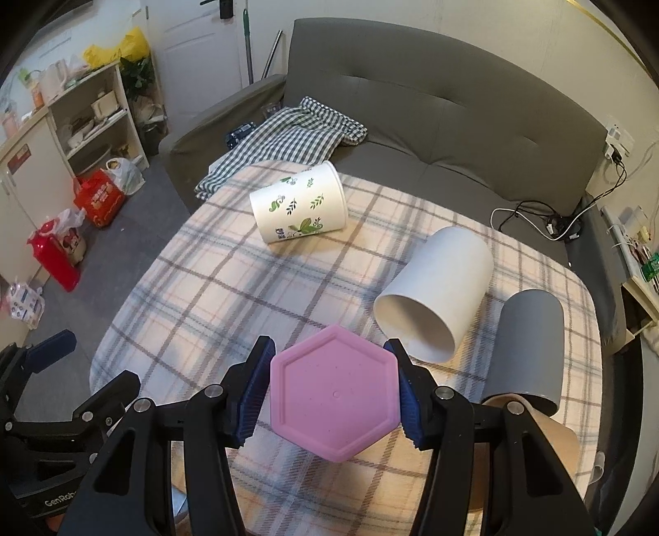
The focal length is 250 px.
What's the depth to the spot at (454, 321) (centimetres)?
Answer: 14.4
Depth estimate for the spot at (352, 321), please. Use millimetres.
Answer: 210
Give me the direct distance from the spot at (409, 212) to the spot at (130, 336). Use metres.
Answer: 0.334
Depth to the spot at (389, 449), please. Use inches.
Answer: 6.0
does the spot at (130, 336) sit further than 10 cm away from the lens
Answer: Yes
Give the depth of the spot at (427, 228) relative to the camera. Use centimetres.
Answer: 27.7
